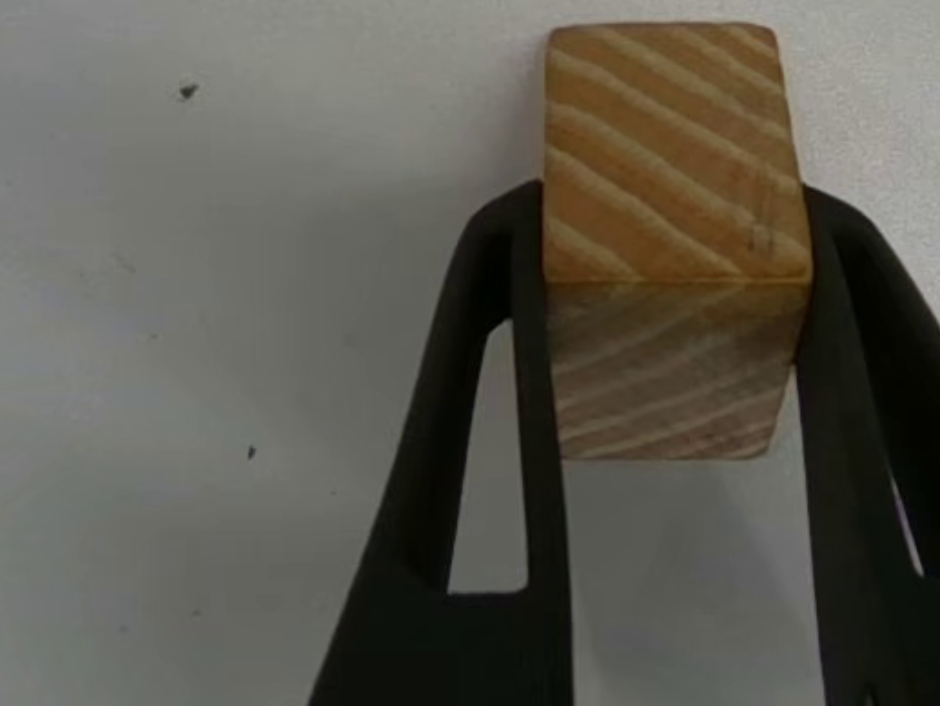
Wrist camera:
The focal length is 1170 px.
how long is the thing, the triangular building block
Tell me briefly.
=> Lengthwise, the triangular building block comes in at around 5 cm.
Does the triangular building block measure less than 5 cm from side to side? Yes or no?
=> Yes
